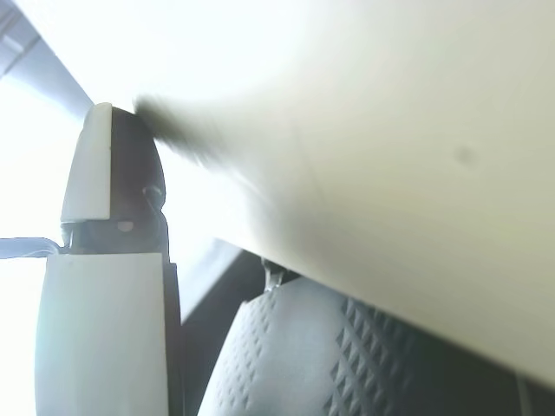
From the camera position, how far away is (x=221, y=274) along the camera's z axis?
40.9cm

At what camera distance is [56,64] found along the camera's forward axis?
1.073ft

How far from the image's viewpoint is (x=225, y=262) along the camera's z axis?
1.332ft

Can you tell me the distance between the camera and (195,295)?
1.369 feet

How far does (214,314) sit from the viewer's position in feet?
1.402
